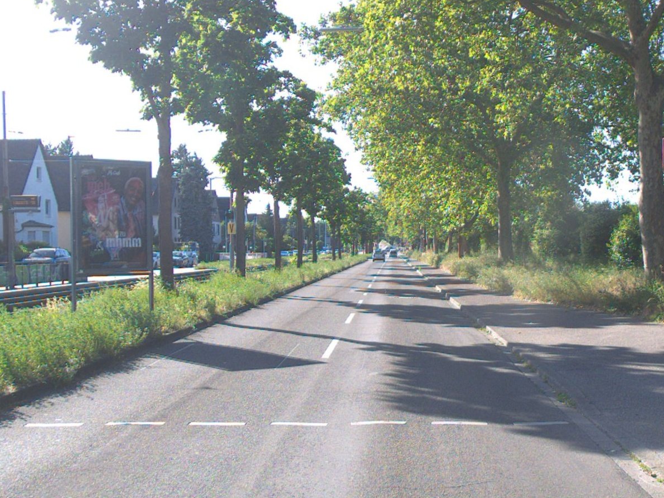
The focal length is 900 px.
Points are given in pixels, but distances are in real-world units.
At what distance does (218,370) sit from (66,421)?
3.36m

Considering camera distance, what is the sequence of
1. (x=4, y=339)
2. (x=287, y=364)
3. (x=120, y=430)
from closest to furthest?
(x=120, y=430)
(x=4, y=339)
(x=287, y=364)

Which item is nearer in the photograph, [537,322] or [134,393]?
[134,393]

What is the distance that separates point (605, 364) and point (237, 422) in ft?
16.5

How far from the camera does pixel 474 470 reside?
6114 millimetres

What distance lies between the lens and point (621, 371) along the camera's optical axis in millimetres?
10204

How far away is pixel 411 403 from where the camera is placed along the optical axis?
8859 mm

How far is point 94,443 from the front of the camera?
735cm

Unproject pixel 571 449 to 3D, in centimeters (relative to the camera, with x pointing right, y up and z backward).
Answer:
(183, -146, -674)

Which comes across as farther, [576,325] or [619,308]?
[619,308]

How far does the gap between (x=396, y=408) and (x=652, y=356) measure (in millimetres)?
4582

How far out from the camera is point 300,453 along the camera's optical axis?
6.87 m

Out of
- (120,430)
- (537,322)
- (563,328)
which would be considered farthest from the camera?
(537,322)

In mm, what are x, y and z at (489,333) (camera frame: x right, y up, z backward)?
(2862, -1472, -16241)

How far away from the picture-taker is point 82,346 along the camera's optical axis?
38.2ft

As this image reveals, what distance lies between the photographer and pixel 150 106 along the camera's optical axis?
20711 mm

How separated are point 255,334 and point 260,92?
1785cm

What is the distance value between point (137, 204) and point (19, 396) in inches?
304

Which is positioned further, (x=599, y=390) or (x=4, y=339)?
(x=4, y=339)

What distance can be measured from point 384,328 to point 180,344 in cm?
437

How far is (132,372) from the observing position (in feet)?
37.9

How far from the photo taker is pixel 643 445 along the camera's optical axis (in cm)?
682

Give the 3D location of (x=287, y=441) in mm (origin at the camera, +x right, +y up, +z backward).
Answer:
(-353, -1483, -7343)
